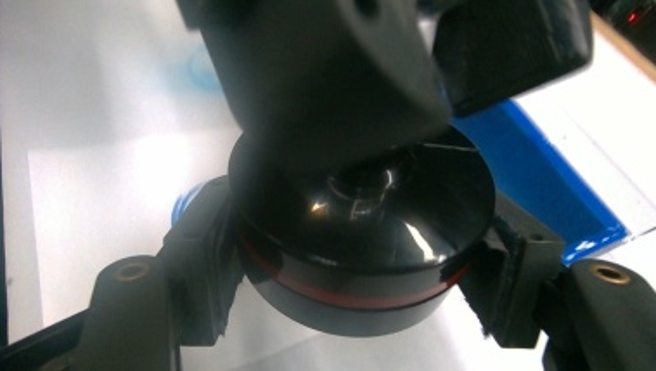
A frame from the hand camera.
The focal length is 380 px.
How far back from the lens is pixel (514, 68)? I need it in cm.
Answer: 6.9 centimeters
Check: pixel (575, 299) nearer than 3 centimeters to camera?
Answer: No
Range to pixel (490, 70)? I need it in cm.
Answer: 7.2 centimeters
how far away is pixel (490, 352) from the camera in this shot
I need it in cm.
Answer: 15.6 centimeters
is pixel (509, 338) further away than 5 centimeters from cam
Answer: Yes
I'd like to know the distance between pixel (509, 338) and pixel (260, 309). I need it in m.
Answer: 0.088 meters
